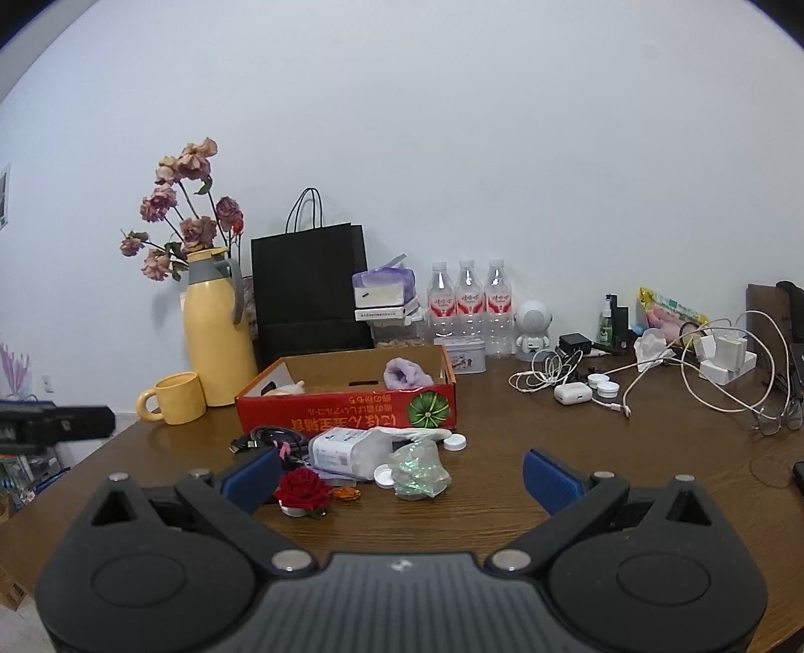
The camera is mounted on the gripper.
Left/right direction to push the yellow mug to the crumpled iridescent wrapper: right.
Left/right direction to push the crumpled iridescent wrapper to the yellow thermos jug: left.
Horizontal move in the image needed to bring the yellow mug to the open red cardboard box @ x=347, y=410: right.
